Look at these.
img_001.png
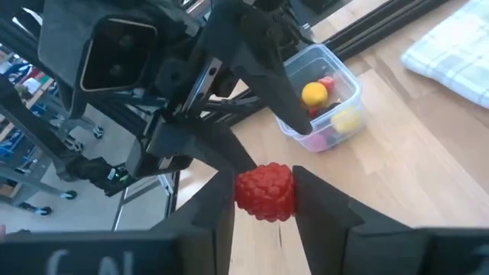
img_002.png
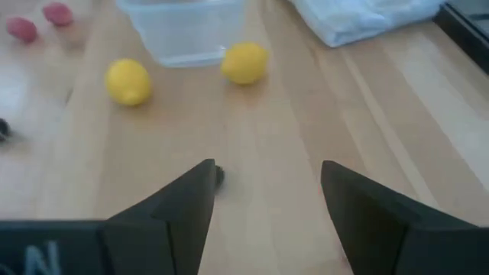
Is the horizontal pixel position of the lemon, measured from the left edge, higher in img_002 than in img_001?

no

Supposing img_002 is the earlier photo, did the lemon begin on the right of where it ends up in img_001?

no

